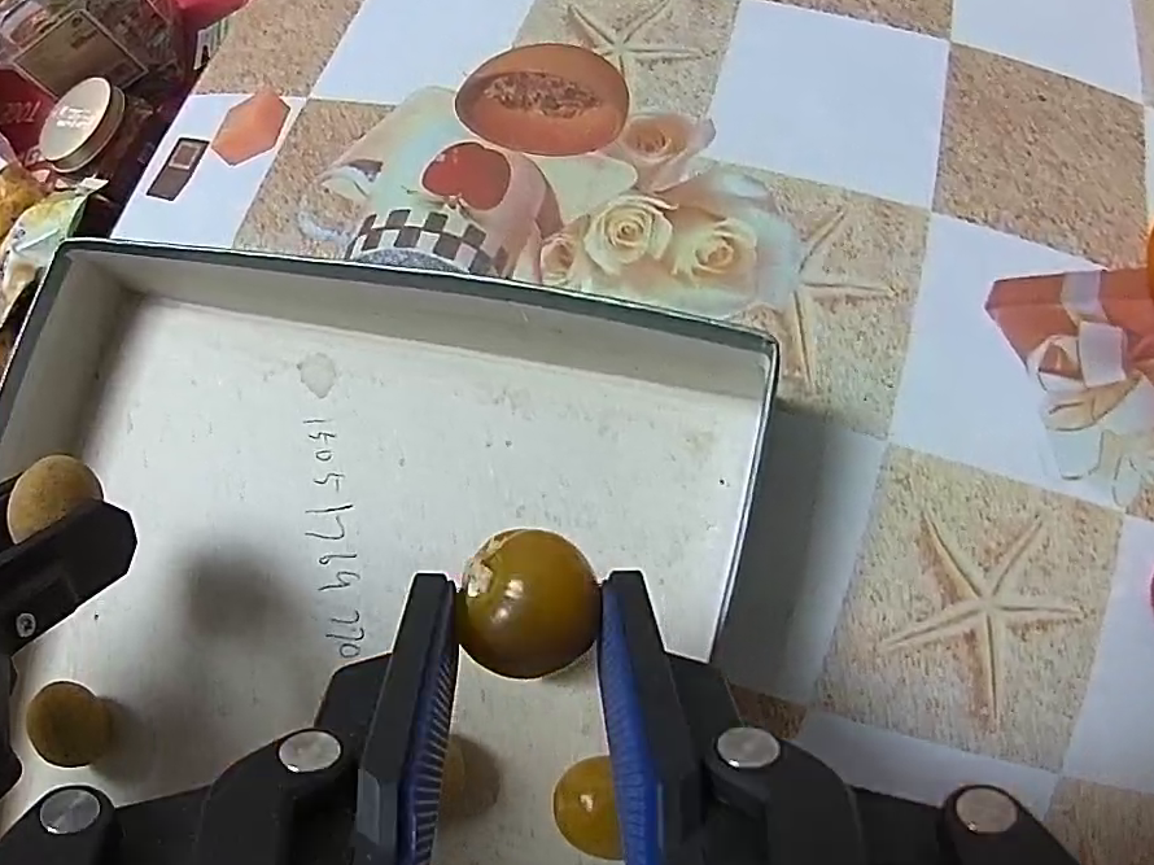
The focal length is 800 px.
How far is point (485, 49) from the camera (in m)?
0.236
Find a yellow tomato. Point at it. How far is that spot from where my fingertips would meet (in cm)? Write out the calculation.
Where the fingertips would meet: pixel (530, 618), depth ≈ 12.9 cm
Yellow tomato: pixel (528, 601), depth ≈ 11.2 cm
Ahead = object depth - fingertip depth = 11.2 - 12.9 = -1.7 cm
Right of the fingertips ≈ 0.0 cm
Down from the fingertips ≈ -0.8 cm
Distance = sqrt(ahead^2 + right^2 + down^2) = sqrt((-1.7)^2 + 0.0^2 + (-0.8)^2) = 1.9 cm
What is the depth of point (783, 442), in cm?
17.9
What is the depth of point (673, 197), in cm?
20.5
